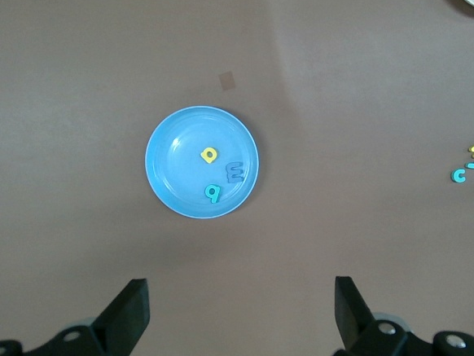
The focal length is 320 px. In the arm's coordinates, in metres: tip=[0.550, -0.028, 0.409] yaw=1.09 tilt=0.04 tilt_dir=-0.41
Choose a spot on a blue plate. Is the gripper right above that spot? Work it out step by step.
Blue plate: at (201, 156)
Spot straight below the gripper: (257, 171)
Error right in the picture ≈ -0.099 m
Error up in the picture ≈ 0.027 m
Picture right, in the arm's axes = (cos(yaw), sin(yaw)) = (cos(1.09), sin(1.09)) = (0.462, 0.887)
Picture up, in the arm's axes = (-sin(yaw), cos(yaw)) = (-0.887, 0.462)
Move = error right · picture right + error up · picture up = -0.099 · (0.462, 0.887) + 0.027 · (-0.887, 0.462) = (-0.070, -0.075) m
New position = tip + move = (0.550, -0.028) + (-0.070, -0.075) = (0.480, -0.103) m
Distance to move = √((-0.070)² + (-0.075)²) = 0.103 m
Lined up (within 0.02 m)? 0.103 ≥ 0.02, so no
